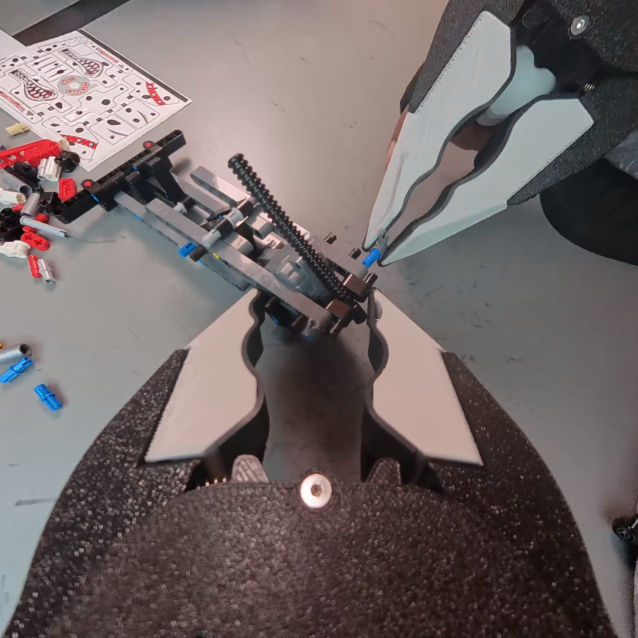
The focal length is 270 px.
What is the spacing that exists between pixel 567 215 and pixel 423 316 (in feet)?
0.52

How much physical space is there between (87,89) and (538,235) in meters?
0.39

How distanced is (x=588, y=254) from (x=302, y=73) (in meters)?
0.30

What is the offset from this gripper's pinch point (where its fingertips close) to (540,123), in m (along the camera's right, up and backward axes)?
(0.095, 0.069, 0.038)

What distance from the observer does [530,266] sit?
212 millimetres

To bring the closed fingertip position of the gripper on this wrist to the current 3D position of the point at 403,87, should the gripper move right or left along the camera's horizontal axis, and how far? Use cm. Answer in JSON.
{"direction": "right", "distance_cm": 8.5}

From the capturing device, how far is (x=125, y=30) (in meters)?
0.25

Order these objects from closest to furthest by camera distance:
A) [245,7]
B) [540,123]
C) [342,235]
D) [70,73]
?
[540,123]
[342,235]
[70,73]
[245,7]

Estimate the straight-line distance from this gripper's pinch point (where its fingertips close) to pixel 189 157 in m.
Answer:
0.16

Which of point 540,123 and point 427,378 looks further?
point 540,123

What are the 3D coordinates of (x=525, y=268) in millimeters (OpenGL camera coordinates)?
(162, 40, -210)

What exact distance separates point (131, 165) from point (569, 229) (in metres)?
0.33

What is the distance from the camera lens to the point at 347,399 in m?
0.16

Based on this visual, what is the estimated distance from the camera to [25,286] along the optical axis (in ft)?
0.54

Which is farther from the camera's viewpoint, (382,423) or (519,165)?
(519,165)

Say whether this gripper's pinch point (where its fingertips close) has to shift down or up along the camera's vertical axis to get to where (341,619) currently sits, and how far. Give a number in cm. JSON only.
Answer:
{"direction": "down", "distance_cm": 5.7}

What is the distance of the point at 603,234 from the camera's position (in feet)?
0.69

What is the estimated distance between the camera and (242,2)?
0.947 feet

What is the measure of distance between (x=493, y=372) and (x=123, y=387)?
22.9 cm

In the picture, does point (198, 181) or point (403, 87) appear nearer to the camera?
point (198, 181)

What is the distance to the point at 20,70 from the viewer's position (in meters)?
0.22

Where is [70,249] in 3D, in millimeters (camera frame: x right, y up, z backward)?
(-163, 46, -176)

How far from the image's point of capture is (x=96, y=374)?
15.3cm

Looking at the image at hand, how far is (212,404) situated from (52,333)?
15.3 cm

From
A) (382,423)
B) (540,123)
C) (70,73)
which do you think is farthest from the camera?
(70,73)

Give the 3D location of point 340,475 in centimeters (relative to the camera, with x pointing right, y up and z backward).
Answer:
(1.2, -8.7, -14.9)

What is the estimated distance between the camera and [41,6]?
9.87 inches
